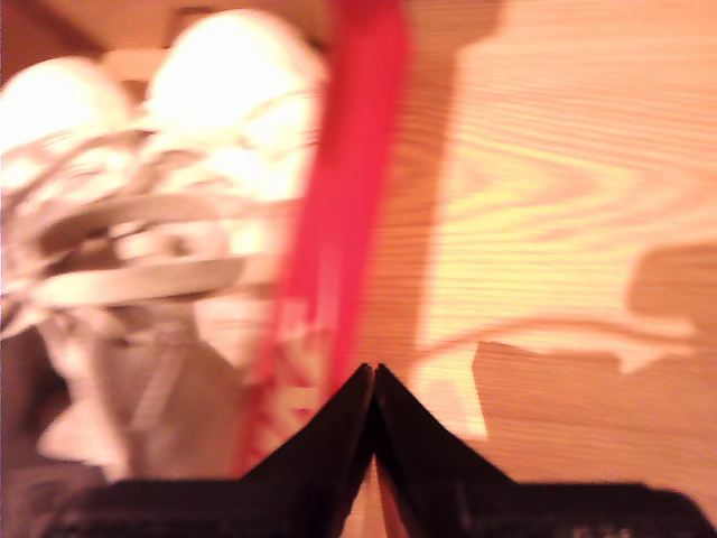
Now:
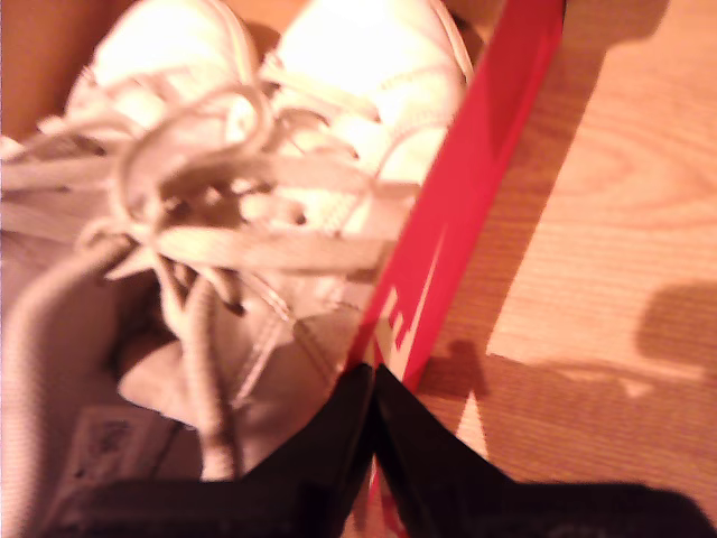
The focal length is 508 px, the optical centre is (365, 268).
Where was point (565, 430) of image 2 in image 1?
hidden
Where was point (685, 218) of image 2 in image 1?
[463, 211]
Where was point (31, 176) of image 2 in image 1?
out of view
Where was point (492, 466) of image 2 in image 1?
on the gripper
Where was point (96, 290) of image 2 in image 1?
out of view
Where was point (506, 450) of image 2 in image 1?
hidden
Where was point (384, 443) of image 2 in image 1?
on the gripper
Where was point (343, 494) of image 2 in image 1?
on the gripper
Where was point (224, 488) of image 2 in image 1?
on the gripper
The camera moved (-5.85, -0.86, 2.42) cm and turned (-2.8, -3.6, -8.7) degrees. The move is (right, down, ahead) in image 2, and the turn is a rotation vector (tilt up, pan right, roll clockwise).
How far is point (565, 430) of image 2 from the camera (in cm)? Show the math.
Same point in image 1: hidden, so can't triangulate
Depth by eye ≈ 17.9 cm
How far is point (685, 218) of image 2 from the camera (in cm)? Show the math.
Same point in image 1: (463, 211)
Lens distortion: small
Corrected for the turn = (463, 211) rotated by (2.8, 3.6, 8.7) degrees = (507, 203)
Shift in x = 507 - 685 = -178 px
Pixels from centre = 507 - 365 = 142 px
Depth = (focal length × move right - pixels from centre × move ahead) / shift = (508 × (-5.85) - 142 × 2.42) / (-178) = (-2971.8 - 343.64) / (-178) = -3315.44 / (-178) = 18.6 cm
